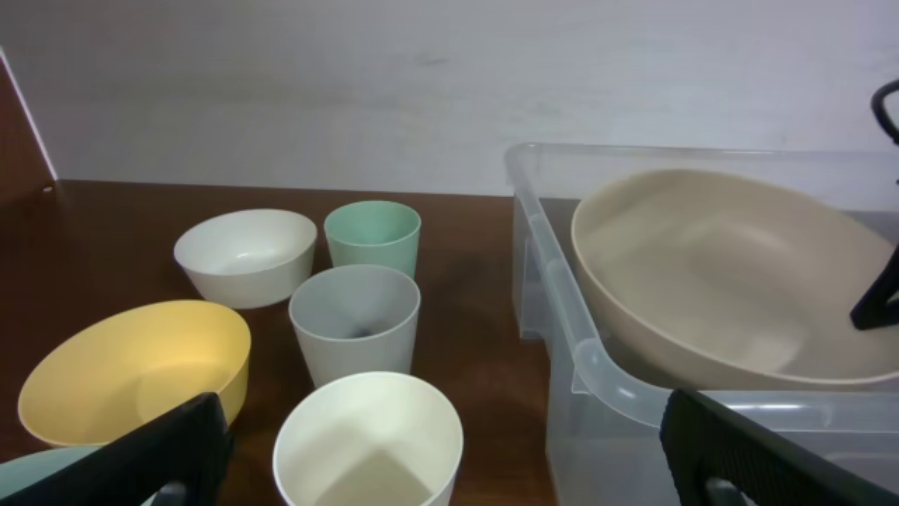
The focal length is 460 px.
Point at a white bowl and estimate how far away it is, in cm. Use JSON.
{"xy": [245, 252], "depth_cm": 45.1}
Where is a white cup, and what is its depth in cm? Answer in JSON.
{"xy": [370, 436], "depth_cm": 23.2}
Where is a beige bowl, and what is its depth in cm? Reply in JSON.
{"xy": [728, 269], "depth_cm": 35.4}
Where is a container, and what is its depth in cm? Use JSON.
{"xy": [607, 398], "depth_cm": 14.3}
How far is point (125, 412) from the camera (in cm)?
29.2
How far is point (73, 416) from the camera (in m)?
0.271
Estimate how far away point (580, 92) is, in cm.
56.6
